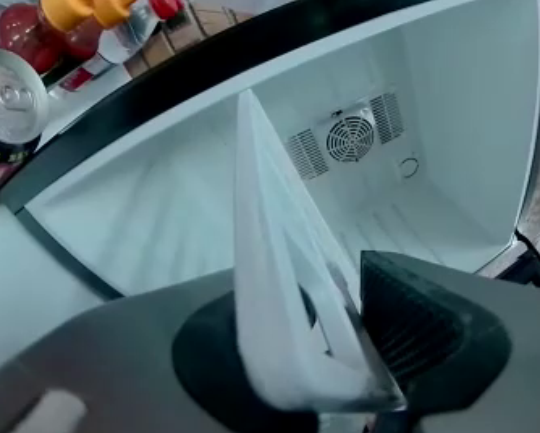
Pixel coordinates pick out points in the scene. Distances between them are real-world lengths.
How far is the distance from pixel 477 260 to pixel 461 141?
19.0 centimetres

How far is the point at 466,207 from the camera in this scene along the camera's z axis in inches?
13.29

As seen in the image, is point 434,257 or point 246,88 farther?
point 434,257

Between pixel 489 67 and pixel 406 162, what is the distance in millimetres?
260

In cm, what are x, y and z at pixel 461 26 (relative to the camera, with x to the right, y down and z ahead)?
(18.7, -18.1, 14.2)

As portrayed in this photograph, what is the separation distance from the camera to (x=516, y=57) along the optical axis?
0.109 m

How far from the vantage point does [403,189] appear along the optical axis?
437 mm

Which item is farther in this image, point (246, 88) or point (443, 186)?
point (443, 186)

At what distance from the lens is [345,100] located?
313 millimetres

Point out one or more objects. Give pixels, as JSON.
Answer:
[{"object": "shelf", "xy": [283, 264]}]

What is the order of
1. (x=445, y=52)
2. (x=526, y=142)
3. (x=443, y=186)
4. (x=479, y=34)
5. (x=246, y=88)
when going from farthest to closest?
1. (x=443, y=186)
2. (x=445, y=52)
3. (x=526, y=142)
4. (x=479, y=34)
5. (x=246, y=88)

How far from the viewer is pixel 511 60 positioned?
0.116 metres

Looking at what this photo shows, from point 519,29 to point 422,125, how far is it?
10.08 inches

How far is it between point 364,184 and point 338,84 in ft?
0.654

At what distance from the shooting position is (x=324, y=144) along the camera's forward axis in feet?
1.180

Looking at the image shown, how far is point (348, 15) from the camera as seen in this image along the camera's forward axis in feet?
0.277

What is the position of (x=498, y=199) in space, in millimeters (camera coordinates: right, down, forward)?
(308, -1, 248)

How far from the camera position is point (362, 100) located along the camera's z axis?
0.314m
